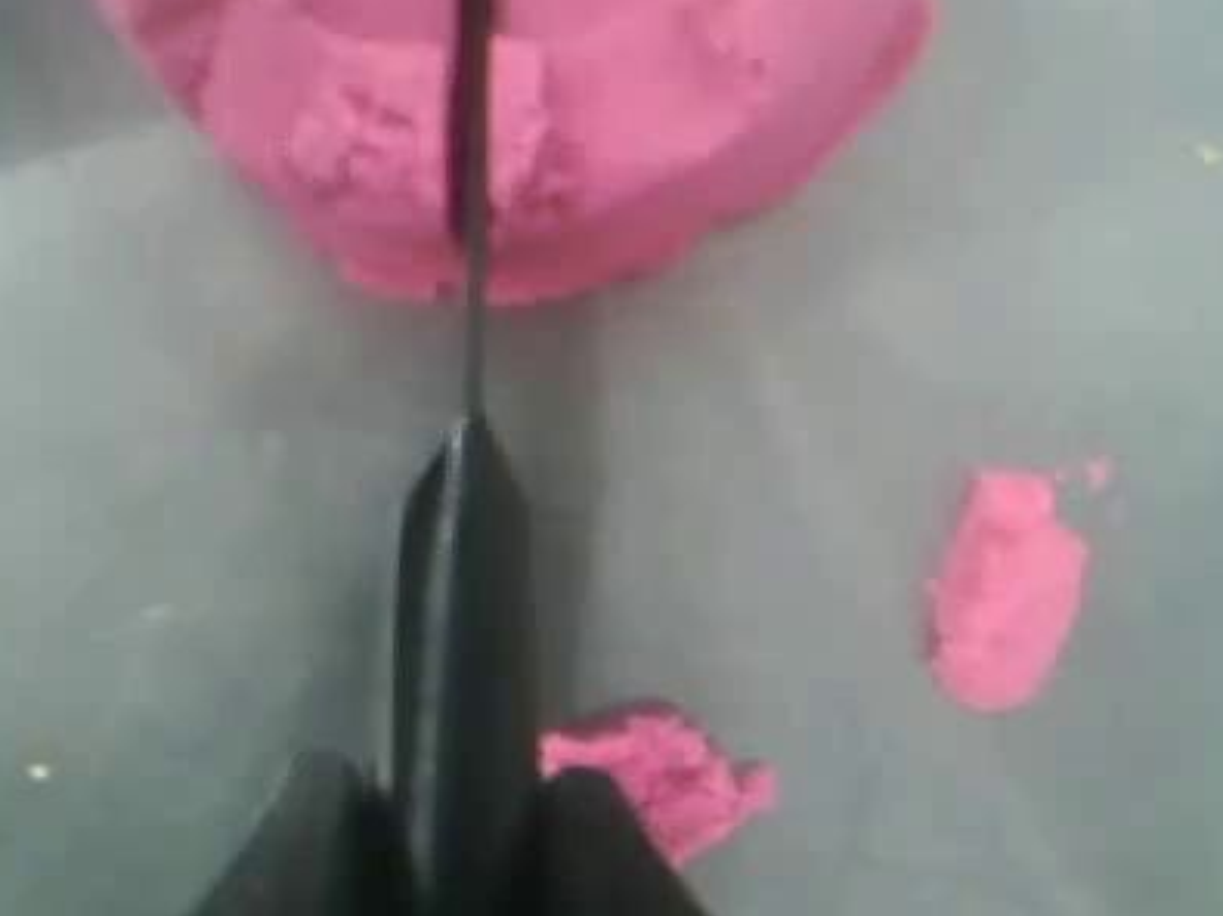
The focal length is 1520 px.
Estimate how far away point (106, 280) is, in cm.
13.5
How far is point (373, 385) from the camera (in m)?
0.135
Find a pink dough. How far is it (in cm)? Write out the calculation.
Position in the image: (1014, 564)
Edges: (962, 700), (1051, 486)
Size in pixels = √((1051 - 962)² + (700 - 486)²) = 232 px
Real size ≈ 2.1 cm
Depth = focal length · real size / size in pixels = 1520 · 2.1 / 232 = 13.8 cm
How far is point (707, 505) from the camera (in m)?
0.136
